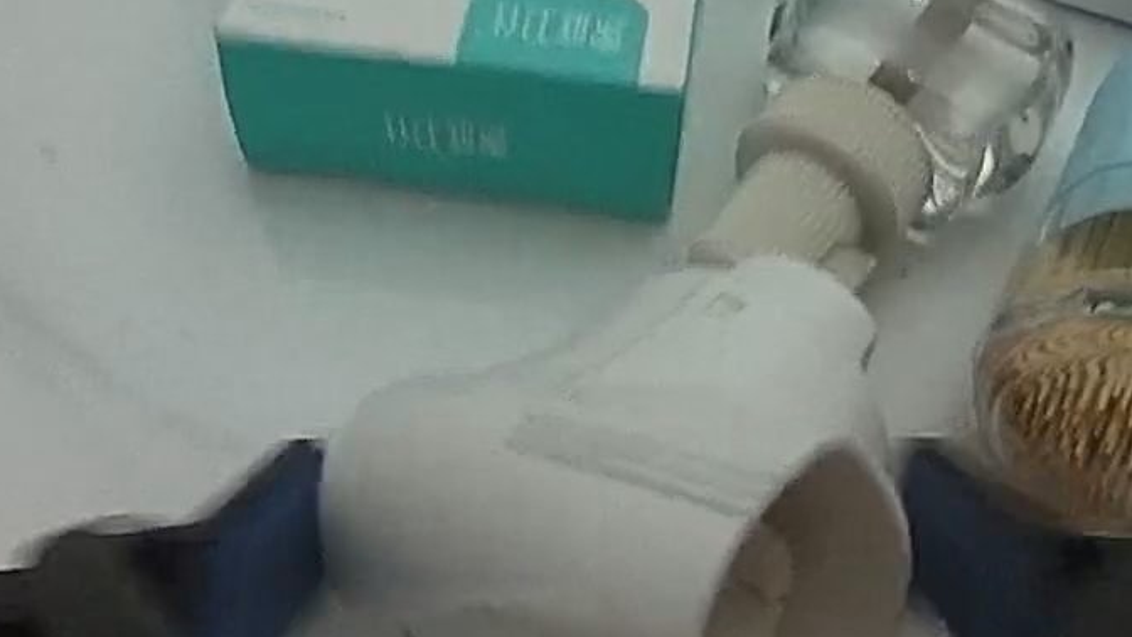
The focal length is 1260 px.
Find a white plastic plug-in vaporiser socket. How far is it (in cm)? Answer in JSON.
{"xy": [629, 551], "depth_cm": 10.3}
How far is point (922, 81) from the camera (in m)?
0.179
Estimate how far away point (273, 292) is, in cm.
18.5
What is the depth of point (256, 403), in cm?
17.3
